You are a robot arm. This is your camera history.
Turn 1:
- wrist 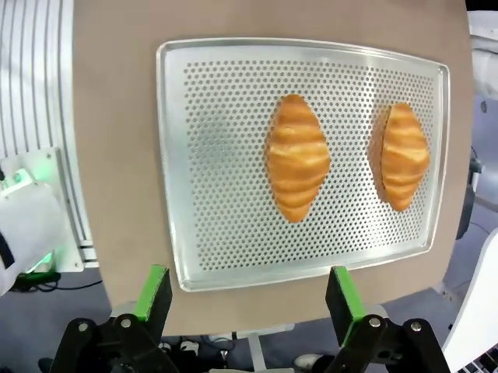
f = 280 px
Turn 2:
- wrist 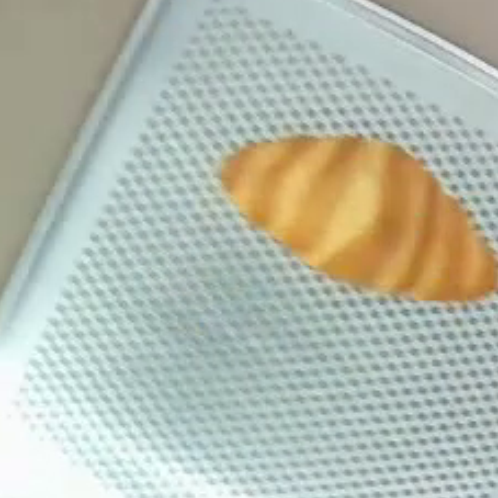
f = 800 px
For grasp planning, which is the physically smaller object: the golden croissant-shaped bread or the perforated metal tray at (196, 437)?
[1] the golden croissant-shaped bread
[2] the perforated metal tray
[1]

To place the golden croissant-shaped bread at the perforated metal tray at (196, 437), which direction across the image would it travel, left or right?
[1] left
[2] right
[1]

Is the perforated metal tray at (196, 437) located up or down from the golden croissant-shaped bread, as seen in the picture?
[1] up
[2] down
[2]

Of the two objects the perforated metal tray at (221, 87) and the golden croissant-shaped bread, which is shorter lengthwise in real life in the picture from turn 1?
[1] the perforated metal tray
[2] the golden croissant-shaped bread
[2]

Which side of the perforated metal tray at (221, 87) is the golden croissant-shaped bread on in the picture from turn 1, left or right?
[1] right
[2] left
[1]

